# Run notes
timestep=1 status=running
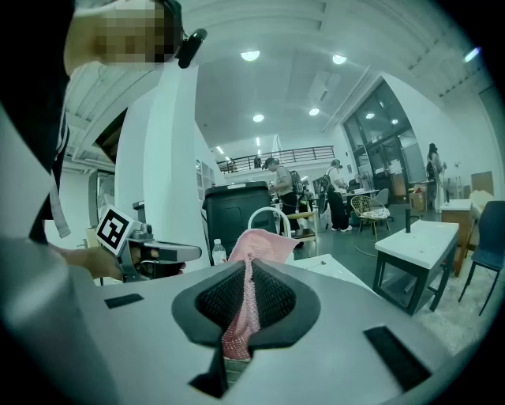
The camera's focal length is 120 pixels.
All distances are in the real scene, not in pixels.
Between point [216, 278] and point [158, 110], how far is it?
92.0 centimetres.
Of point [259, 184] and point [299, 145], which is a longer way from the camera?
Point [299, 145].
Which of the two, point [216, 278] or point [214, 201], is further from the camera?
Point [214, 201].
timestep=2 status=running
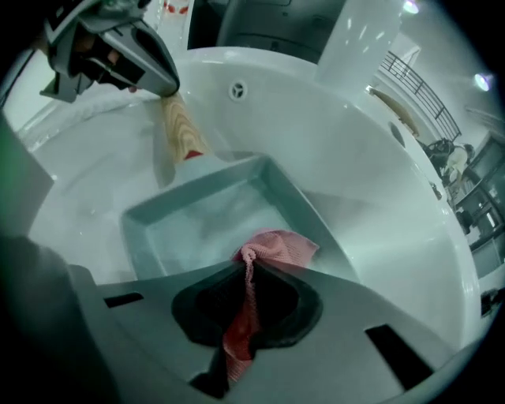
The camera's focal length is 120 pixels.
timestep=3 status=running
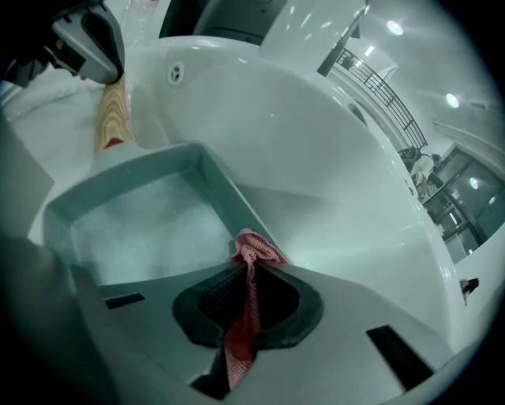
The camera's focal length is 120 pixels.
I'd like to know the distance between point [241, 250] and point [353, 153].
12.8 centimetres.
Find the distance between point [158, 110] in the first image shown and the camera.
50.7 centimetres.
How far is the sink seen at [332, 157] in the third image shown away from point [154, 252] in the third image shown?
15.7 centimetres.
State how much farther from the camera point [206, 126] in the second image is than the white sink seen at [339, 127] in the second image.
8.1 centimetres.
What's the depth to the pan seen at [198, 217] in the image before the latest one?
11.5 centimetres.
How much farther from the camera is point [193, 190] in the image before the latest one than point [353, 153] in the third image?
4.0 centimetres.
